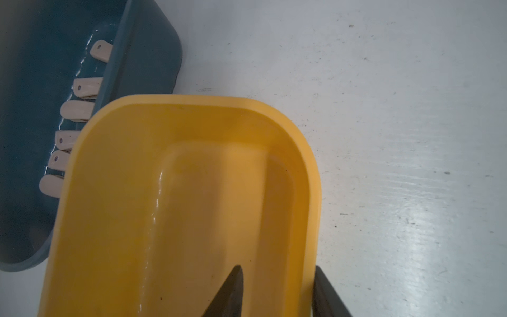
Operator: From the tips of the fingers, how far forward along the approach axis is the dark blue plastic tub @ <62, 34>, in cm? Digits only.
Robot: 17.9
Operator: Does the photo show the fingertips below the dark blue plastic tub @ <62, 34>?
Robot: yes
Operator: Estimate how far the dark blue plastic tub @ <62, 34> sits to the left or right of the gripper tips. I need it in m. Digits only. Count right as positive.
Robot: -0.230
